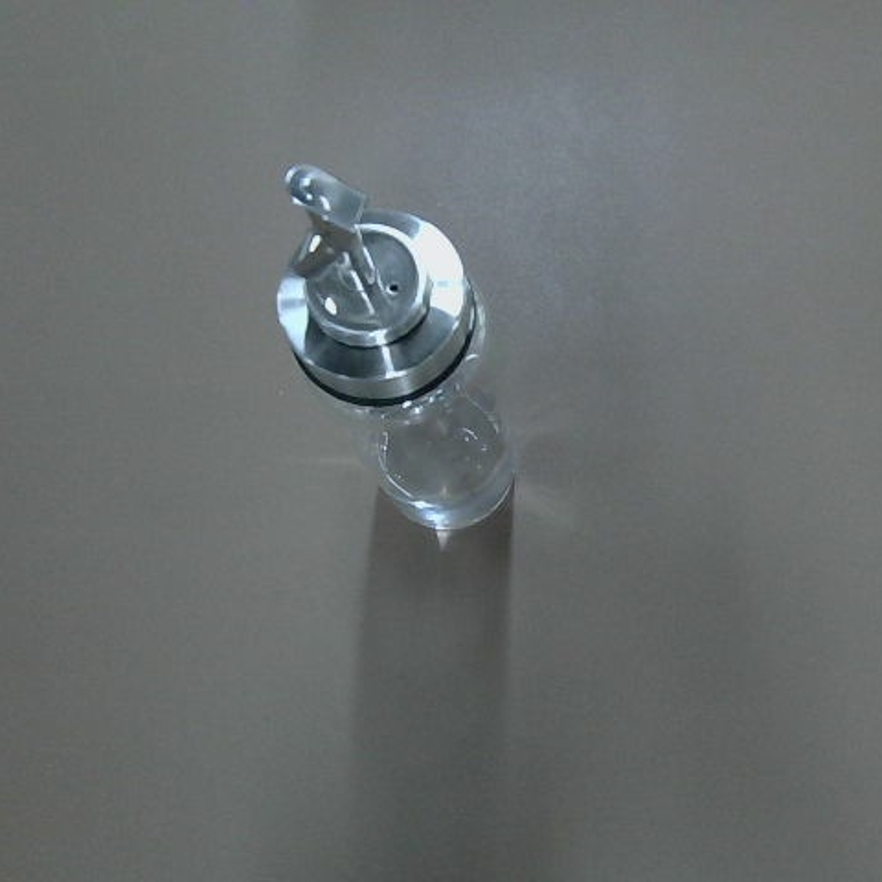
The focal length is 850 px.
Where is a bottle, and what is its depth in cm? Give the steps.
Pixel: (383, 320)
Endpoints: (312, 382), (479, 295)
Size in the image = √((479 - 312)² + (382 - 295)²) = 188 px
Physical size ≈ 5.1 cm
Distance = focal length · physical size / size in the image = 850 · 5.1 / 188 = 23.1 cm
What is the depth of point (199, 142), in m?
0.438
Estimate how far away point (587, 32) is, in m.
0.448
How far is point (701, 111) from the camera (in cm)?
43.2
